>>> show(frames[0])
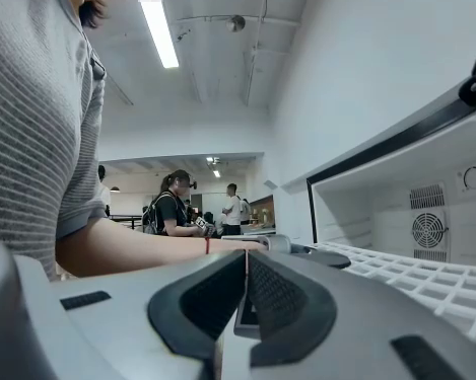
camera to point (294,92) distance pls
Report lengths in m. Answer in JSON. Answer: {"answer_m": 1.56}
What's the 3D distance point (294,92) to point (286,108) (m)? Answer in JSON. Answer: {"answer_m": 0.31}
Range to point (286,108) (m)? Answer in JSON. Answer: {"answer_m": 1.86}
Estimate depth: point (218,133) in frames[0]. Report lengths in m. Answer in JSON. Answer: {"answer_m": 2.47}
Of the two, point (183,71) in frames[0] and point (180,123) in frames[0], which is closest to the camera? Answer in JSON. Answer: {"answer": "point (183,71) in frames[0]"}
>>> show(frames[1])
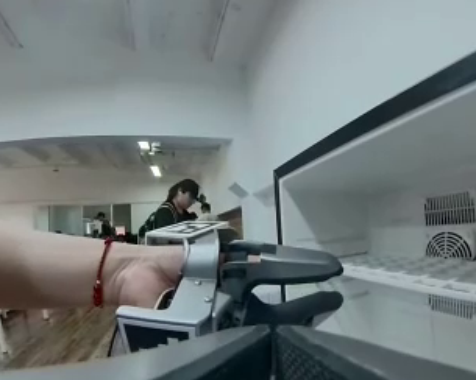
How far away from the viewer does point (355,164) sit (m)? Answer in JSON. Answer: {"answer_m": 0.29}
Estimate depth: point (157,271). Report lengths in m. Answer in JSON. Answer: {"answer_m": 0.18}
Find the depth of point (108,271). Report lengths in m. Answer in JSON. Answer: {"answer_m": 0.18}
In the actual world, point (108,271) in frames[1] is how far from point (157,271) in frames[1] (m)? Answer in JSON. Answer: {"answer_m": 0.04}
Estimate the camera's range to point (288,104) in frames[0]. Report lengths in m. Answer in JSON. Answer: {"answer_m": 1.78}
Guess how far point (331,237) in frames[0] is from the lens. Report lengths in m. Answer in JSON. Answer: {"answer_m": 0.37}
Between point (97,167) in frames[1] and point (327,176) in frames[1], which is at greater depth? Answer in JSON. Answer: {"answer": "point (97,167) in frames[1]"}
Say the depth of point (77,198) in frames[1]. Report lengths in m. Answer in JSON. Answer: {"answer_m": 4.07}
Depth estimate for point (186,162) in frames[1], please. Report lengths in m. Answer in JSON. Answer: {"answer_m": 4.37}
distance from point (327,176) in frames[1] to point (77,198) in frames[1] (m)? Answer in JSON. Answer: {"answer_m": 4.86}
